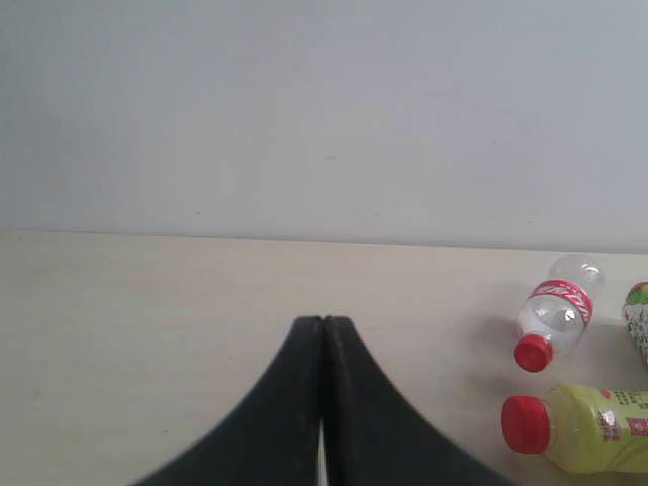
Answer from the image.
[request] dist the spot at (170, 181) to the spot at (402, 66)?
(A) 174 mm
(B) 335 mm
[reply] B
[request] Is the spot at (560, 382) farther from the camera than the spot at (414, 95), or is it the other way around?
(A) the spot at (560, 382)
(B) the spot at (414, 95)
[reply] B
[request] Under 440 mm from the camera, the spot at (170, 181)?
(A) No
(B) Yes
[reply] A
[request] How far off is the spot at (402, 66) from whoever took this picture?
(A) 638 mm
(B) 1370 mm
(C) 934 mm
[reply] A
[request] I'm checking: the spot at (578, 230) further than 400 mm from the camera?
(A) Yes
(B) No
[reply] A
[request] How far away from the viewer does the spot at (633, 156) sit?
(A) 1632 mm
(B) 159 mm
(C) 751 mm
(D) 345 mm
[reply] C
